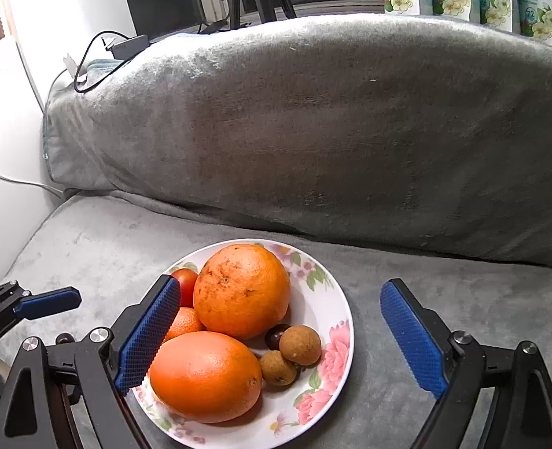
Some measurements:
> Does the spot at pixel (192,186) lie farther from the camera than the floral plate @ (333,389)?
yes
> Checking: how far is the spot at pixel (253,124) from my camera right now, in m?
Close to 0.200 metres.
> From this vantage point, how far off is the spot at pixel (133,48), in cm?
The camera is 31.3 centimetres from the spot at pixel (133,48).
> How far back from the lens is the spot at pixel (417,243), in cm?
The camera is 22.4 centimetres from the spot at pixel (417,243).
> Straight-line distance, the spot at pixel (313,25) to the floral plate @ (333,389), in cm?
Roughly 23.4 centimetres in a straight line.
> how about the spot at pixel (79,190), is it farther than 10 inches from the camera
yes
